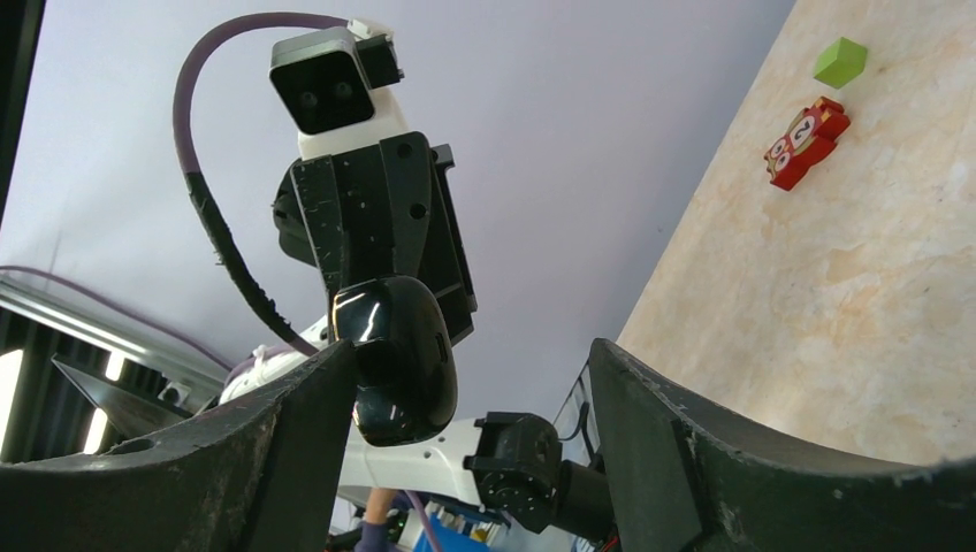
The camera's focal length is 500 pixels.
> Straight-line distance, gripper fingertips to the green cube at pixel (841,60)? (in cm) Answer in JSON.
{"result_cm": 43.6}
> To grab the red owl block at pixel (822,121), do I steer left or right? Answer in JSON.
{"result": "right"}
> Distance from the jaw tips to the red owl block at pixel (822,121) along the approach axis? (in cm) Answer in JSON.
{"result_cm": 27.1}
